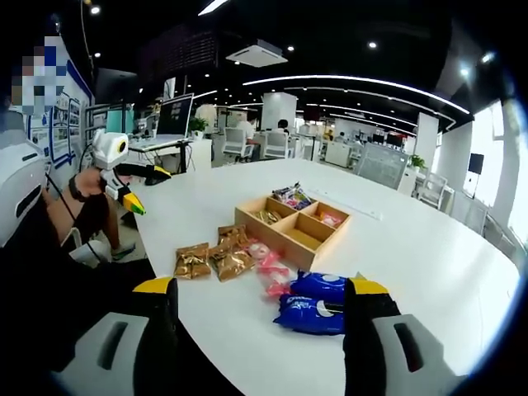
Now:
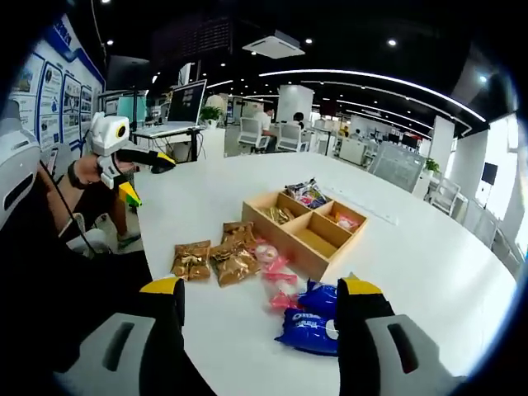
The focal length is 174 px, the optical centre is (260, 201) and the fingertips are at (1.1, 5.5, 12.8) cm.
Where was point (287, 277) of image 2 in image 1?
[280, 270]
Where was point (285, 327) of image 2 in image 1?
[282, 311]
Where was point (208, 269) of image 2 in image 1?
[208, 267]
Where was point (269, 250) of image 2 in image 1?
[261, 247]
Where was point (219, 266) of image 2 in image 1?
[217, 264]
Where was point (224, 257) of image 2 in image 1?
[222, 256]
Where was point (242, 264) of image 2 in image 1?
[239, 261]
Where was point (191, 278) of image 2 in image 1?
[194, 276]
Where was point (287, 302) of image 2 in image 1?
[281, 289]
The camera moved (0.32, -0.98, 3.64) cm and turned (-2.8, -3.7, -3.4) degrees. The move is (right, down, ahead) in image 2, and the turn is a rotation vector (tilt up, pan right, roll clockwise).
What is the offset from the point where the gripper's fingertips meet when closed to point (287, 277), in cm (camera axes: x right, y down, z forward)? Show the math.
In image 1: (280, 270)
Lens distortion: too large to triangulate
Depth ≈ 24.0 cm
Right of the camera ≈ 4.0 cm
Down from the camera ≈ 11.4 cm
Offset = (right, down, depth) - fingertips = (4.0, 11.4, 24.0) - (1.1, 5.5, 12.8) = (2.9, 5.9, 11.2) cm
Is that point where the fingertips would close? no
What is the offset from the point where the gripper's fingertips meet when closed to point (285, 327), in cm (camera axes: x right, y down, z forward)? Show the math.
In image 1: (282, 311)
Lens distortion: too large to triangulate
Depth ≈ 15.3 cm
Right of the camera ≈ 2.8 cm
Down from the camera ≈ 14.0 cm
Offset = (right, down, depth) - fingertips = (2.8, 14.0, 15.3) - (1.1, 5.5, 12.8) = (1.7, 8.5, 2.5) cm
Is that point where the fingertips would close? no
